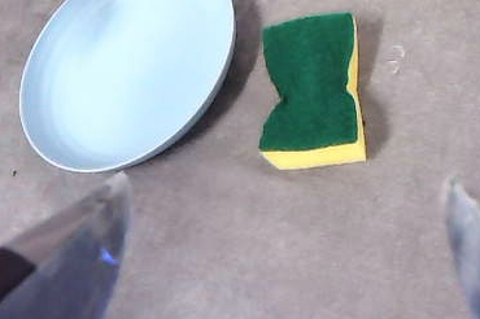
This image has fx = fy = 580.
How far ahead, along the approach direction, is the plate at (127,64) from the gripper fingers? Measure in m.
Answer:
0.352 meters in the pointing direction.
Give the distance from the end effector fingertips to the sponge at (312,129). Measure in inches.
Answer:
It's 9.2 inches.
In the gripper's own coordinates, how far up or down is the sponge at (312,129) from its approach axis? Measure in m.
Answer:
Move the gripper 0.089 meters down.
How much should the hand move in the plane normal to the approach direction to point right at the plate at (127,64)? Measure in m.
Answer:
Go 0.136 meters left and 0.093 meters down.
